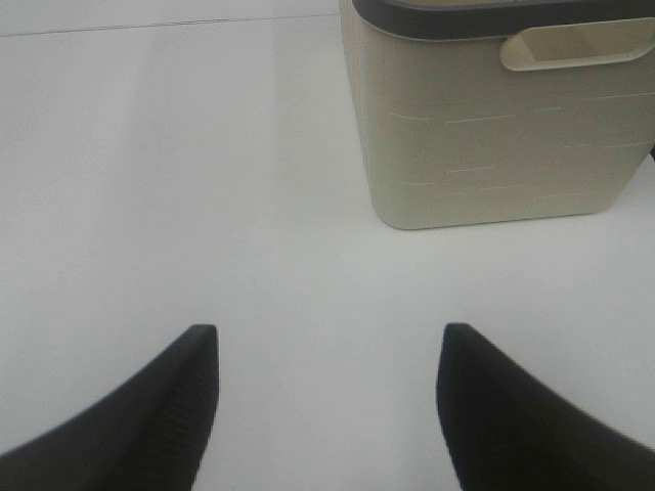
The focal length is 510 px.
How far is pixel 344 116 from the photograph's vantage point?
1.852ft

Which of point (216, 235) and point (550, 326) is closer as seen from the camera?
point (550, 326)

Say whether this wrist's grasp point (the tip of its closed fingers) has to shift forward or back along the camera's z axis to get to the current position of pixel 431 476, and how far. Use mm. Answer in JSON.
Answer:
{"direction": "forward", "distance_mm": 204}

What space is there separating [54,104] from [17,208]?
0.163 meters

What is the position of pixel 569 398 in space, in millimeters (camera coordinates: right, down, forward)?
(165, 117, 354)

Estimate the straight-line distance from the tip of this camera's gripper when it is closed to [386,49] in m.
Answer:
0.232

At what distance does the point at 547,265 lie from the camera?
0.428 m

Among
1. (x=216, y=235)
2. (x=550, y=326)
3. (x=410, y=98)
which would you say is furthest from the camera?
(x=216, y=235)

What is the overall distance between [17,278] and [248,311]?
20.3 centimetres

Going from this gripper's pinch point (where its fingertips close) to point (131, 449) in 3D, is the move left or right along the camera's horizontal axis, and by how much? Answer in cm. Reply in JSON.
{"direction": "left", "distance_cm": 2.7}

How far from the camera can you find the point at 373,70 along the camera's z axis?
327 millimetres

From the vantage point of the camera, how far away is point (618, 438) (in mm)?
72

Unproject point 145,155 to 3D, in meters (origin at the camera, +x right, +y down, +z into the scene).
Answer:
(-0.188, -0.074, 0.533)

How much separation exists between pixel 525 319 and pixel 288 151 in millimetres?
280

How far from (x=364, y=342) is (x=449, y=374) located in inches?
11.11

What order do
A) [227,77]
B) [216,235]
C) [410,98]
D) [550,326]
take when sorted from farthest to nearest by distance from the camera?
1. [227,77]
2. [216,235]
3. [550,326]
4. [410,98]

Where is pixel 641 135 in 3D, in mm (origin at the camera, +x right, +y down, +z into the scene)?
(223, -66, 368)

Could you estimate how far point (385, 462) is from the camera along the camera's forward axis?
33.0 centimetres

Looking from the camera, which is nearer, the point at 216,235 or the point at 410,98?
the point at 410,98

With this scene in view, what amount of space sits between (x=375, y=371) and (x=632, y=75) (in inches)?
10.10

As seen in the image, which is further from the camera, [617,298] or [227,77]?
[227,77]

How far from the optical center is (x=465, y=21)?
11.02 inches

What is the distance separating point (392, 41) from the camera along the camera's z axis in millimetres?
297

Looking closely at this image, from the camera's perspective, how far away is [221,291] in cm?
42.4

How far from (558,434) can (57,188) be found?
529mm

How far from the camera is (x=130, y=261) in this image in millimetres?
447

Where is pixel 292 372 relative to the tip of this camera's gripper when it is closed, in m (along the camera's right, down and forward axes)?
(-0.026, 0.074, 0.253)
